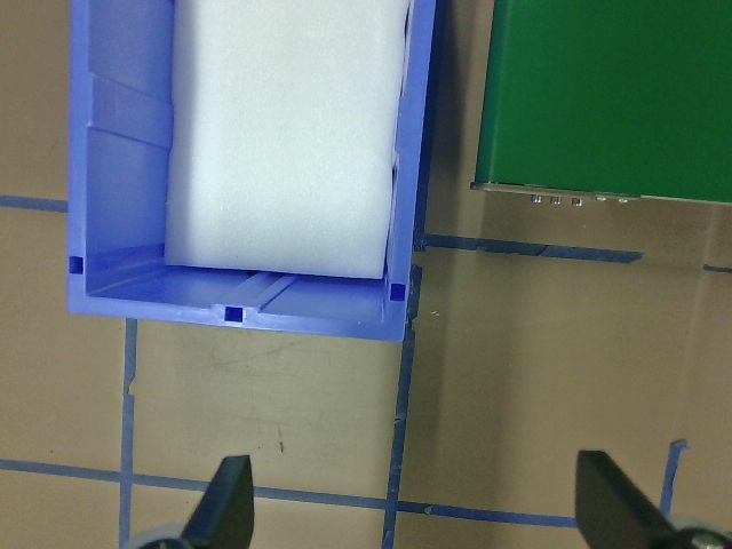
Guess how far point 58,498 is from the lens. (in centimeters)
Somewhere near 47.9cm.

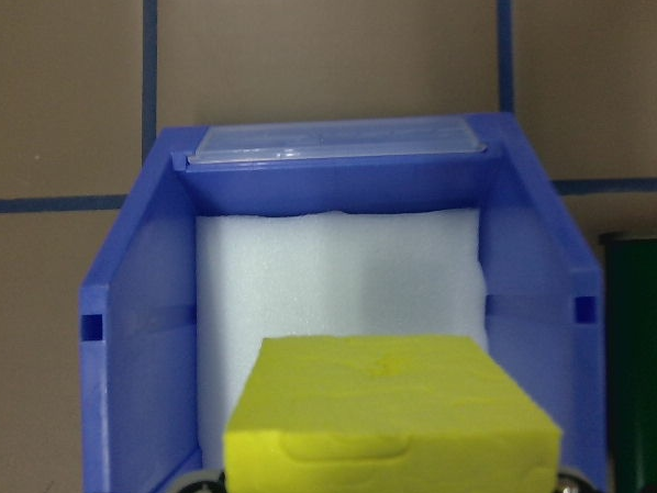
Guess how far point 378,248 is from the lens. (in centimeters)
Somewhere near 31.7cm.

